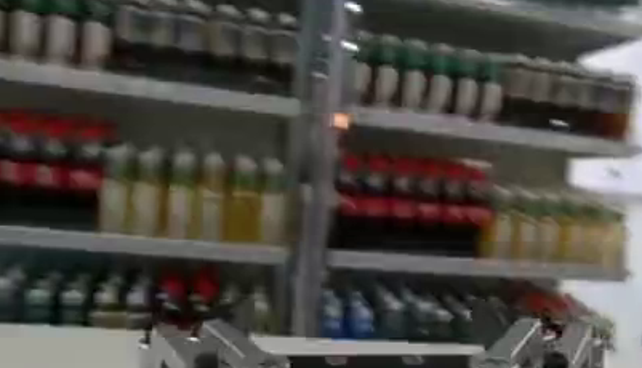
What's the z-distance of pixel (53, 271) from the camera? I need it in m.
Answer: Approx. 1.34 m.
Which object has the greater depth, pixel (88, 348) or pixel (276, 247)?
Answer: Pixel (276, 247).
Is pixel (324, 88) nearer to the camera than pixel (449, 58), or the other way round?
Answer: Pixel (324, 88).
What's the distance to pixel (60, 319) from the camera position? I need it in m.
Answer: Approx. 1.20 m.
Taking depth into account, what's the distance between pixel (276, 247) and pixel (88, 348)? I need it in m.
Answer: Approx. 0.77 m.
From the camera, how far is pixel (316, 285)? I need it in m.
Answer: Approx. 1.22 m.
